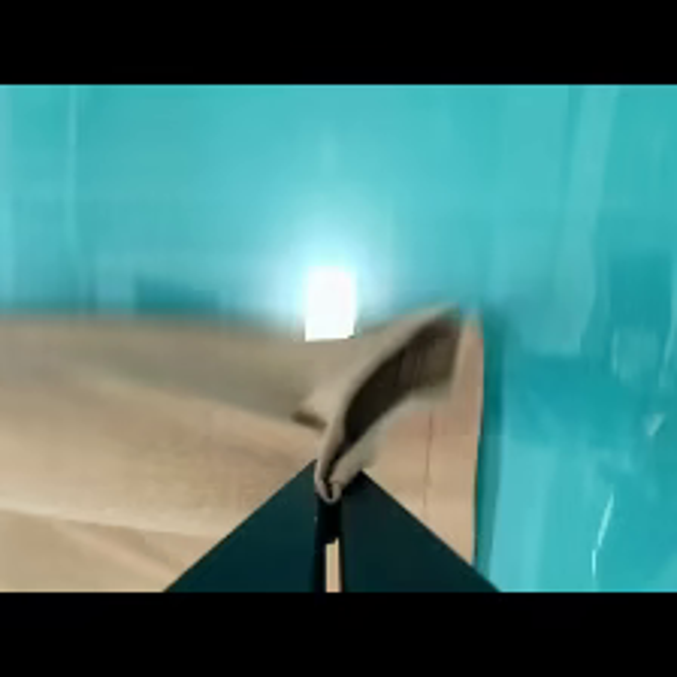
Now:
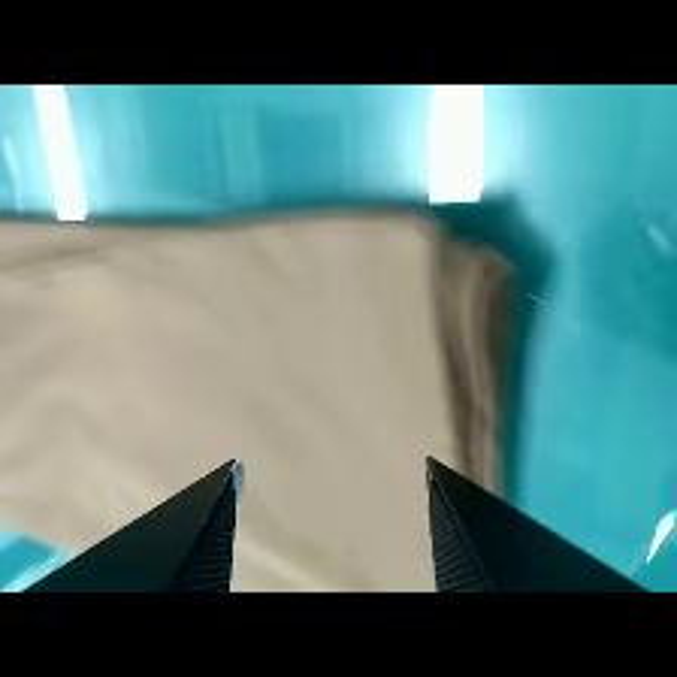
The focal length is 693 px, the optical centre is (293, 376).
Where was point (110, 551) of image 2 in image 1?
on the gripper
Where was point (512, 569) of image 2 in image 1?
on the gripper
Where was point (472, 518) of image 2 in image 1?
on the gripper
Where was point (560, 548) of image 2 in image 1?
on the gripper
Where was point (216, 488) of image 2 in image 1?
on the gripper
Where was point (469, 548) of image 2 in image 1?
on the gripper
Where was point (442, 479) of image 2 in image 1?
on the gripper
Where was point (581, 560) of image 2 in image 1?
on the gripper
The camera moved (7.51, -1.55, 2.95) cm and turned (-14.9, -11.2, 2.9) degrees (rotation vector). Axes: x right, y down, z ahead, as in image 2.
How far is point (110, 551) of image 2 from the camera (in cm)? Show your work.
In image 1: it moves with the camera, so can't triangulate
Estimated depth: about 11.7 cm
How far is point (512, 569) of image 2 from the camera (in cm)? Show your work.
In image 1: it moves with the camera, so can't triangulate
Estimated depth: about 11.2 cm
